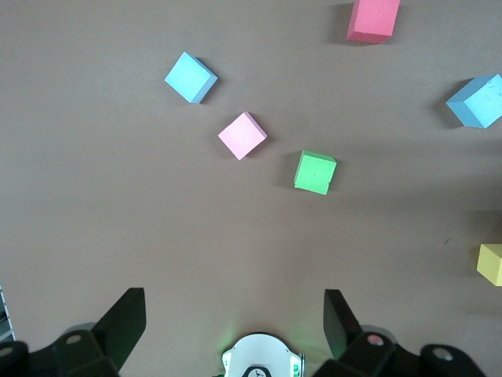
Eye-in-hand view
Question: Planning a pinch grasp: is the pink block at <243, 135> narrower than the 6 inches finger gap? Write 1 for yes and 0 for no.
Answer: 1

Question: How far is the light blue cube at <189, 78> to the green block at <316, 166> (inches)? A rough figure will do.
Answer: About 11 inches.

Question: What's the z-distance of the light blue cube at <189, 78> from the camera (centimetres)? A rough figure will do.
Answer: Close to 52 centimetres.

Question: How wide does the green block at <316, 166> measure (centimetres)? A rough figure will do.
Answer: 6 centimetres, roughly.

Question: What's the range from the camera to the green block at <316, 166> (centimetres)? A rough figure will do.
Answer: About 54 centimetres.

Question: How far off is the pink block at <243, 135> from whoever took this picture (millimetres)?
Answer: It's about 539 millimetres away.

